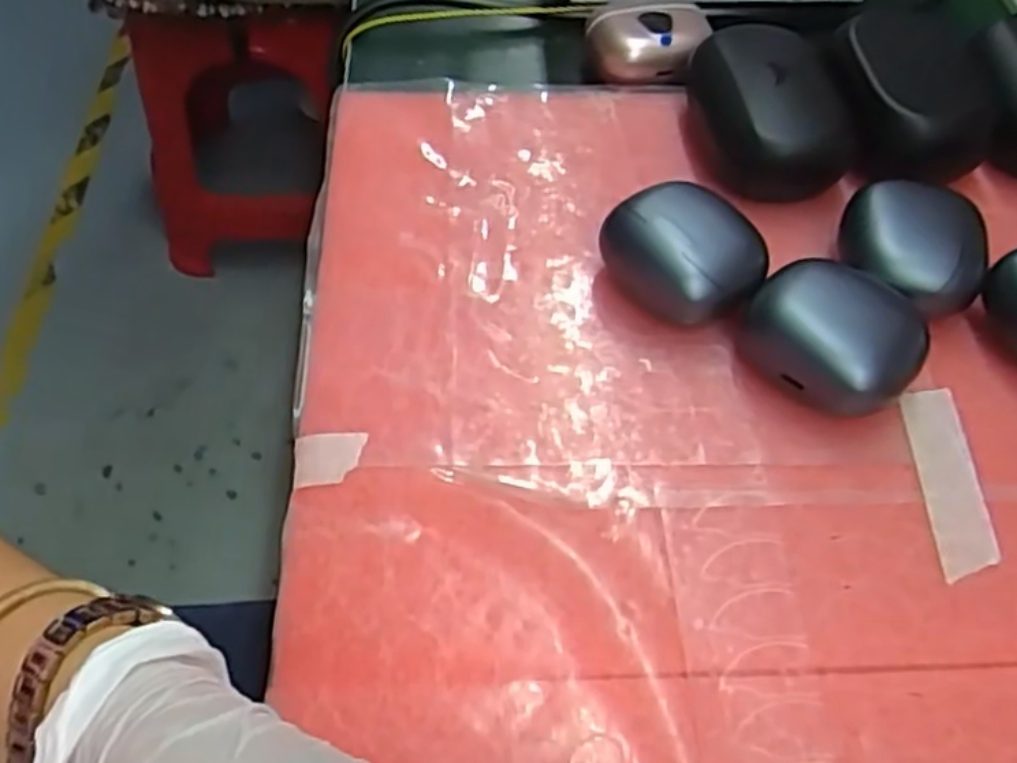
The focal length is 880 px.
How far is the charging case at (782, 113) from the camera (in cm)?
36.9
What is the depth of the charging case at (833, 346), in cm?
30.3
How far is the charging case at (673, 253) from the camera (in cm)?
32.4
